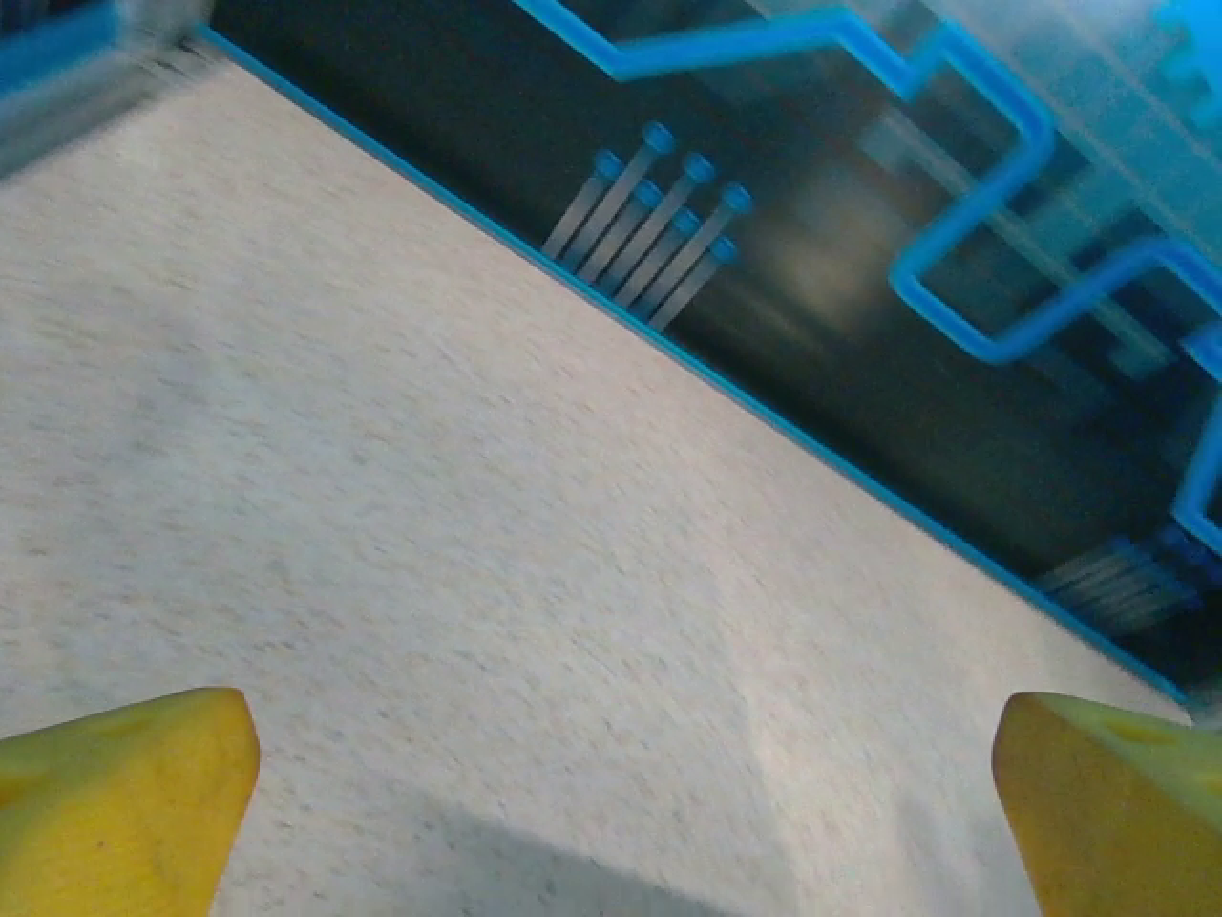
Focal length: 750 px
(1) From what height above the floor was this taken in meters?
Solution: roughly 0.343 meters
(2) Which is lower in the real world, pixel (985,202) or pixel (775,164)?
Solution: pixel (775,164)
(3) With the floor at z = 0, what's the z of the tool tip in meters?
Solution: roughly 0.264 meters
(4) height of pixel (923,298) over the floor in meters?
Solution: roughly 0.151 meters
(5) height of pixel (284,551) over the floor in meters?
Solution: roughly 0.000 meters
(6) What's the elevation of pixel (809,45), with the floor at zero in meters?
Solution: roughly 0.233 meters
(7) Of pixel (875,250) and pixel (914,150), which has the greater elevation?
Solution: pixel (914,150)
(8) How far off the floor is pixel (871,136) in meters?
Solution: roughly 0.216 meters
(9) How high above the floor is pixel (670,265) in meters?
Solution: roughly 0.046 meters
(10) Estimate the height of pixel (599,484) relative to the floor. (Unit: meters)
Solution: roughly 0.000 meters
